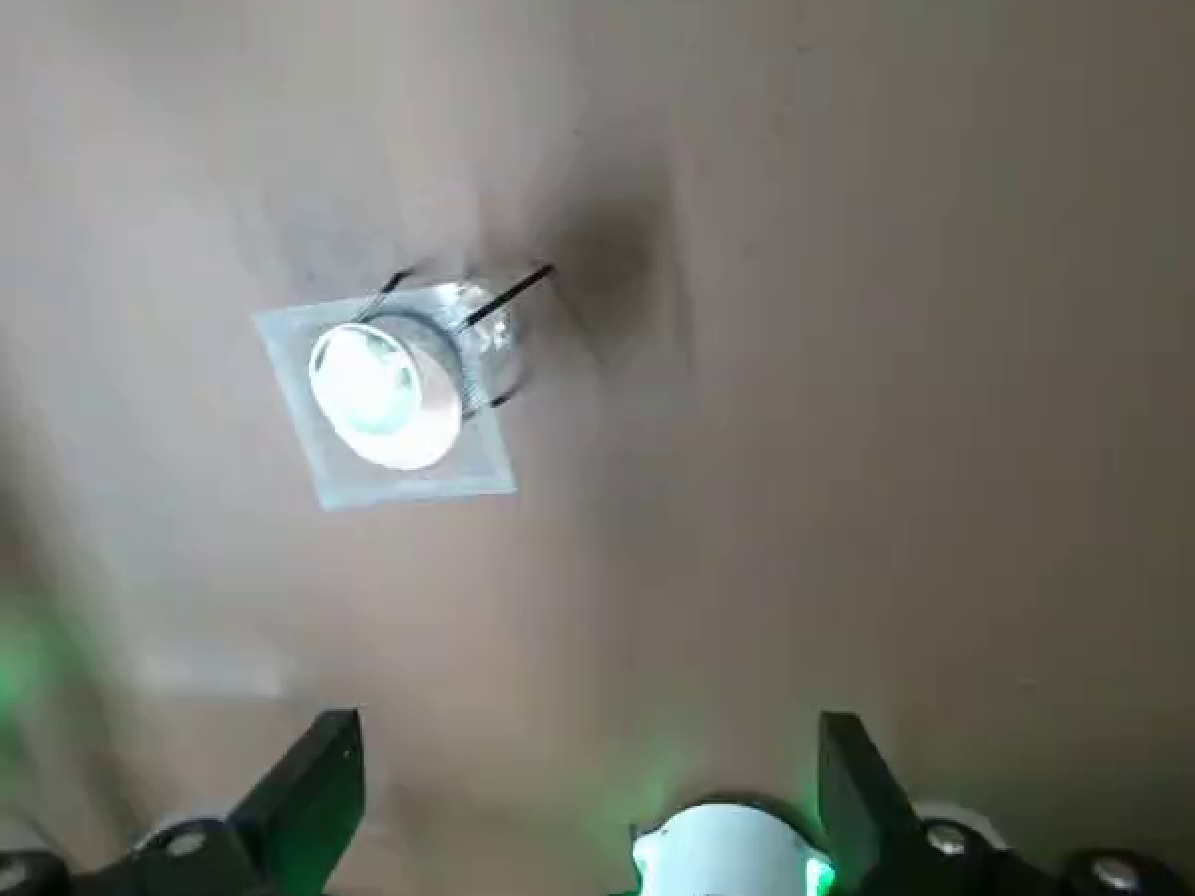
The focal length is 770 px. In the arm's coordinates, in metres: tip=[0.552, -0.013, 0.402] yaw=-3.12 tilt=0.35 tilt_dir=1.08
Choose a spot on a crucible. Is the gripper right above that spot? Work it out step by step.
Crucible: at (389, 389)
Where the gripper would land: (732, 291)
Gap right in the image ≈ -0.185 m
Gap up in the image ≈ -0.032 m
Image right, in the arm's axes = (cos(yaw), sin(yaw)) = (cos(-3.12), sin(-3.12)) = (-1.000, -0.022)
Image up, in the arm's axes = (-sin(yaw), cos(yaw)) = (0.022, -1.000)
Move = gap right × image right + gap up × image up = -0.185 × (-1.000, -0.022) + (-0.032) × (0.022, -1.000) = (0.184, 0.036) m
New position = tip + move = (0.552, -0.013) + (0.184, 0.036) = (0.736, 0.023) m
Distance to move = √(0.184² + 0.036²) = 0.187 m
Lined up (within 0.02 m)? 0.187 ≥ 0.02, so no
